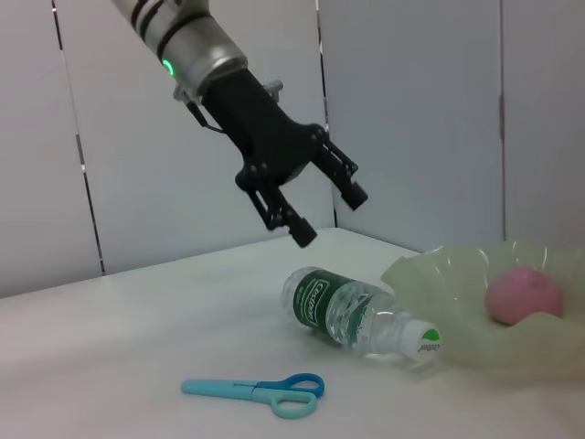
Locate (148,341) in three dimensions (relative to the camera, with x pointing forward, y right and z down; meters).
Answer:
(0.581, -0.157, 0.126)

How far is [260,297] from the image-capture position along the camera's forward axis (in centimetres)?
67.7

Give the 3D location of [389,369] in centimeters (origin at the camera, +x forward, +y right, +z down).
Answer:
(47.3, 7.8, 12.6)

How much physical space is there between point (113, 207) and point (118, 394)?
1.370 ft

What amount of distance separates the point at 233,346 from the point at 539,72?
1.332 feet

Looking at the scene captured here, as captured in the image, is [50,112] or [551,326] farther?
[50,112]

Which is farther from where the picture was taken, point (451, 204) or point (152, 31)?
point (451, 204)

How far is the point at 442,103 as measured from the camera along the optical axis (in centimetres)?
68.7

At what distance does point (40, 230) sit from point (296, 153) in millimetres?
522

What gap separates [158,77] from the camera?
0.833 meters

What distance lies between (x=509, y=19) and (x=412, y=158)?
236 millimetres

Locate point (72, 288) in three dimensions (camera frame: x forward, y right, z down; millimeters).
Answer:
(795, -322, 97)

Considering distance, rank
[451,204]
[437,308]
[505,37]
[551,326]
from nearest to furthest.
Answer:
[551,326]
[437,308]
[505,37]
[451,204]

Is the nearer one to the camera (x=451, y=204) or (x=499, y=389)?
(x=499, y=389)

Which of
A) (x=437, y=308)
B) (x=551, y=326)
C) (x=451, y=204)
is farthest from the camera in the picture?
(x=451, y=204)

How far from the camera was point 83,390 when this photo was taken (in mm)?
492

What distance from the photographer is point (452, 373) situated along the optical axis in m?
0.456

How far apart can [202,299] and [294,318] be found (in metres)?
0.175

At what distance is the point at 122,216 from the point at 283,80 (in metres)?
0.340

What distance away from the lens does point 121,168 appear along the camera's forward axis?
0.834m

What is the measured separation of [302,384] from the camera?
458mm

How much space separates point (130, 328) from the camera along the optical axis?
2.035 feet

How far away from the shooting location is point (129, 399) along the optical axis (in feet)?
1.535
